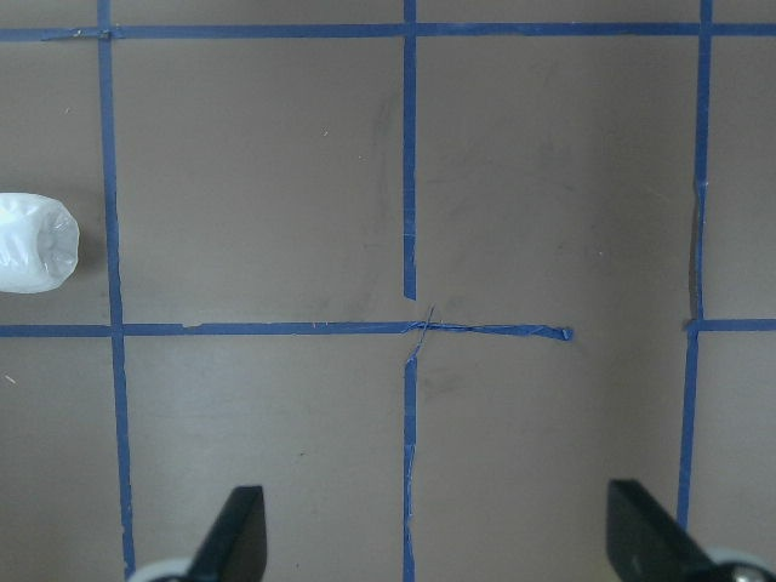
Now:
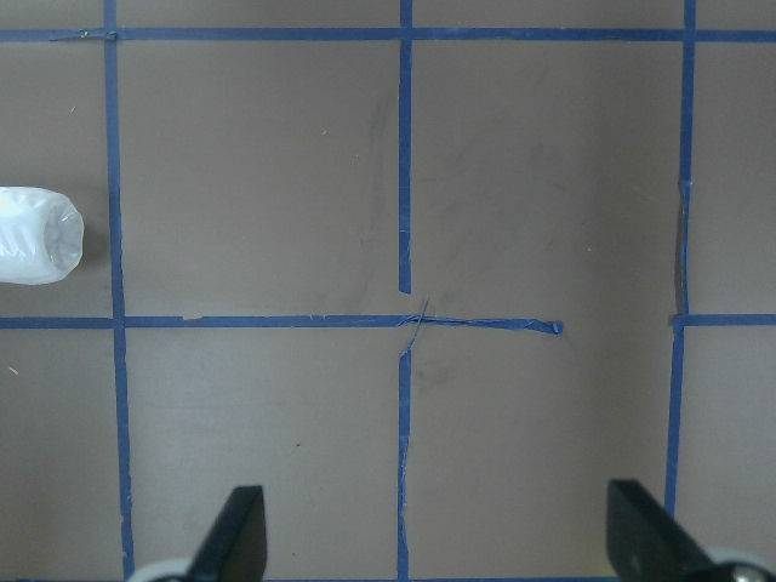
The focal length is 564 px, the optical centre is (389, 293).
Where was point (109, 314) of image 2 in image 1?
[107, 322]
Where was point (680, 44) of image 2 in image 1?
[696, 38]
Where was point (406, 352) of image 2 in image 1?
[412, 359]
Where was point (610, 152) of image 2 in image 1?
[622, 151]
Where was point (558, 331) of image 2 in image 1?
[568, 337]
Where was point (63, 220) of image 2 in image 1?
[57, 226]
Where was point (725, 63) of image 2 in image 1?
[743, 58]
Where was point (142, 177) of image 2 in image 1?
[138, 181]
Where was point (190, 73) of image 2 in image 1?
[187, 73]
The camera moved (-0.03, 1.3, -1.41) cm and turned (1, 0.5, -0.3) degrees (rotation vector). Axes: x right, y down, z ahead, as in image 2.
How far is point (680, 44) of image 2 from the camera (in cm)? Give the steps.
In image 1: (696, 38)
Lens distortion: small
Without the rotation = (696, 38) rotated by (-1, -0.5, 0.3) degrees = (689, 52)
Parallax in x = 689 - 680 = 9 px, too small to triangulate
Depth by eye ≈ 46.9 cm
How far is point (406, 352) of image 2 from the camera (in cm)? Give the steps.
In image 1: (412, 359)
Lens distortion: small
Without the rotation = (412, 359) rotated by (-1, -0.5, 0.3) degrees = (407, 369)
Parallax in y = 369 - 352 = 17 px
Pixels from centre = 369 - 293 = 76 px
Depth = (focal length * move down - pixels from centre * move ahead) / parallax = (564 * 1.3 - 76 * (-1.41)) / 17 = (733.2 - (-107.16)) / 17 = 840.36 / 17 = 49.4 cm
